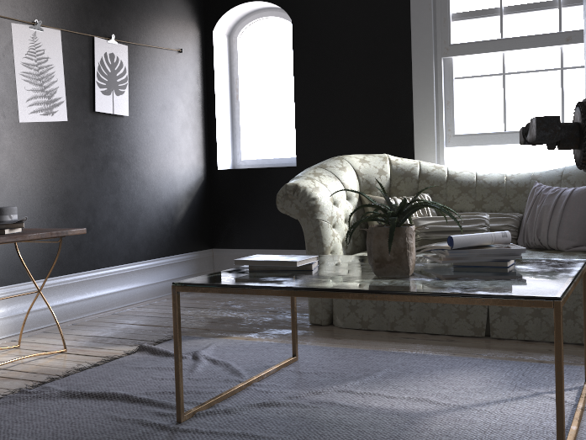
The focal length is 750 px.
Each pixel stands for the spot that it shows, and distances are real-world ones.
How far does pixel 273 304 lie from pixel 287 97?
2.26 meters

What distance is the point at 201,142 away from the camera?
698 centimetres

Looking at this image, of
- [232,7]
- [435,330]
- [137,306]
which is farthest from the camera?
[232,7]

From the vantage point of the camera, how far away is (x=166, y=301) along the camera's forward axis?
609 centimetres

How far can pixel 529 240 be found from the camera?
16.1 feet

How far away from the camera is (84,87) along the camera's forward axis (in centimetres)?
553

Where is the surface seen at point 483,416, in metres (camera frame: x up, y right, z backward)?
(-0.77, 0.74, -2.94)

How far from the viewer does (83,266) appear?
5517 mm

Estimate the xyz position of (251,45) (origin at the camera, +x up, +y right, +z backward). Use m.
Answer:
(1.70, -0.40, -7.22)

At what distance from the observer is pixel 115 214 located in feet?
19.2

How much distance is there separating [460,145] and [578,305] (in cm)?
214

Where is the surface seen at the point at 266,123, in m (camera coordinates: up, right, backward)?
(0.94, -0.26, -7.20)

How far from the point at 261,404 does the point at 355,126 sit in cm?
372

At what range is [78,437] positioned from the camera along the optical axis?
2.83 metres

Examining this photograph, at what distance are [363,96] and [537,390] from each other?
3.64 metres

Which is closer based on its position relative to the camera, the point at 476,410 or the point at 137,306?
the point at 476,410

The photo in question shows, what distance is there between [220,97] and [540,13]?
2.98m

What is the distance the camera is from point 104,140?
5.73m

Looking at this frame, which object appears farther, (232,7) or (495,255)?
(232,7)

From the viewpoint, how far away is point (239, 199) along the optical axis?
699cm

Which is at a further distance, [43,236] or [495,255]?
[43,236]

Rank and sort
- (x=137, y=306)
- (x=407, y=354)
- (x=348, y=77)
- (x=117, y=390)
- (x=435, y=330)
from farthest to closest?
1. (x=348, y=77)
2. (x=137, y=306)
3. (x=435, y=330)
4. (x=407, y=354)
5. (x=117, y=390)

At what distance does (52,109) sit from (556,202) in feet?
11.4
